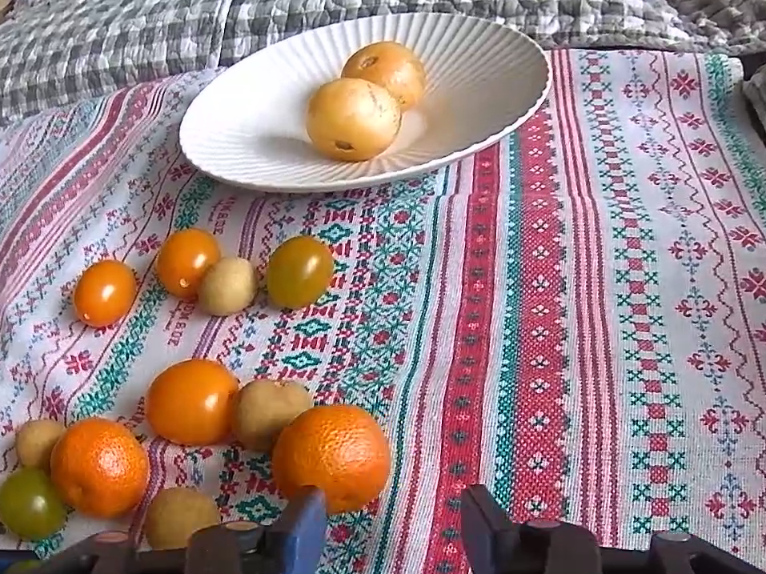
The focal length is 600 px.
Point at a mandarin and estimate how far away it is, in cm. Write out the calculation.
Location: (330, 457)
Endpoints: (271, 459), (391, 459)
Apparent span = 391 - 271 = 120 px
Real span: about 3.7 cm
Depth = focal length * real span / apparent span = 600 * 3.7 / 120 = 18.5 cm
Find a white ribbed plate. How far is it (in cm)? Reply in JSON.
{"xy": [254, 138], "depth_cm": 32.2}
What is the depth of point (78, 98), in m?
0.464
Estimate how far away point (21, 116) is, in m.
0.487
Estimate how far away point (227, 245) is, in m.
0.291
